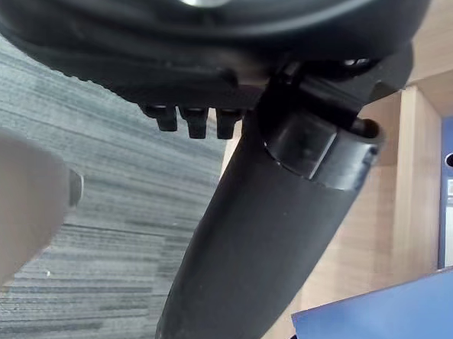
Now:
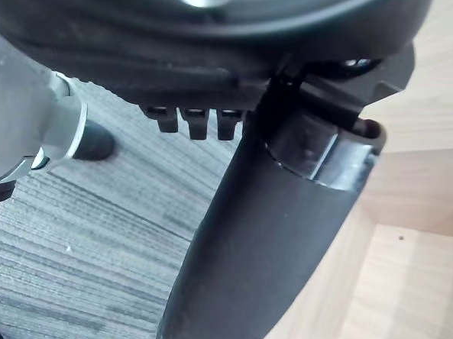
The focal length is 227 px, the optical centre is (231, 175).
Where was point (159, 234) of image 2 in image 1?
[126, 237]
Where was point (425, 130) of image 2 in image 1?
hidden
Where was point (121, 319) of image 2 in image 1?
[116, 314]
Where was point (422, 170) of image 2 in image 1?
hidden
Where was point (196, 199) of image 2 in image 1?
[151, 199]
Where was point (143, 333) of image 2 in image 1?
[138, 318]
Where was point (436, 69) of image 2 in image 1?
hidden
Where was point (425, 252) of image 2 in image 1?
hidden
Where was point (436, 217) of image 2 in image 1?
hidden
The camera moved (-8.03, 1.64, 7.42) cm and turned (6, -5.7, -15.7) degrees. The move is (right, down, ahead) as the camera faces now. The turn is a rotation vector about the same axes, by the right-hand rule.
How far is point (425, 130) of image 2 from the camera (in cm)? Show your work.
Same point in image 1: hidden, so can't triangulate
Estimated depth: about 33.1 cm
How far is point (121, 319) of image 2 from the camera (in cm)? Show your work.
Same point in image 1: (116, 314)
Lens distortion: small
Corrected for the turn = (116, 314) rotated by (-6, 5.7, 15.7) degrees = (101, 305)
Disparity in x = 101 - 121 = -20 px
Pixels from centre = 101 - 231 = -130 px
Depth = (focal length * move right - pixels from centre * move ahead) / disparity = (227 * (-8.03) - (-130) * 7.42) / (-20) = (-1822.81 - (-964.6)) / (-20) = -858.21 / (-20) = 42.9 cm
